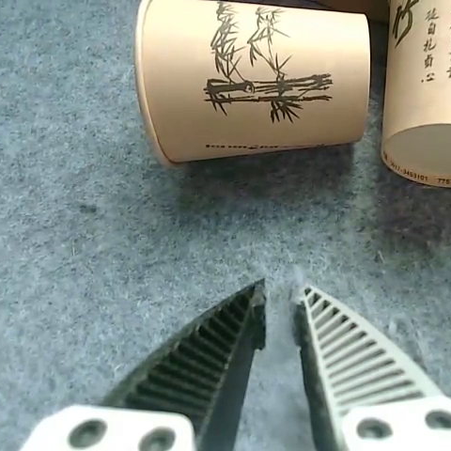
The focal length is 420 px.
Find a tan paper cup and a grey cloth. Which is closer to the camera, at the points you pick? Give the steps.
Tan paper cup: at (239, 79), depth ≈ 16.0 cm
Grey cloth: at (114, 244), depth ≈ 20.4 cm
Comparison: 16.0 < 20.4
Closer: tan paper cup
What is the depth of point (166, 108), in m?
0.161
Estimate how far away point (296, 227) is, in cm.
19.3
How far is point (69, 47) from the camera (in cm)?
26.3
